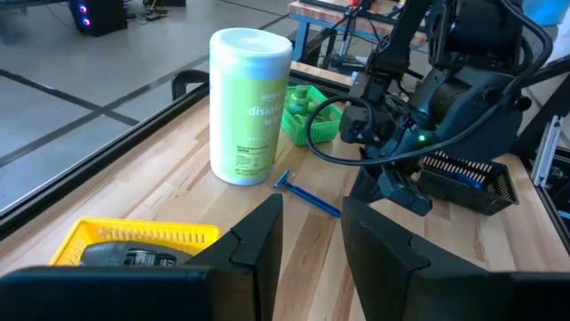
Q1. Does aligning the hand with the tall pale-green canister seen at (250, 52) involve moving right?
A1. no

Q2. How far left or right should I steer the arm to line up with the yellow tray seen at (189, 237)?
A2. left by 123 mm

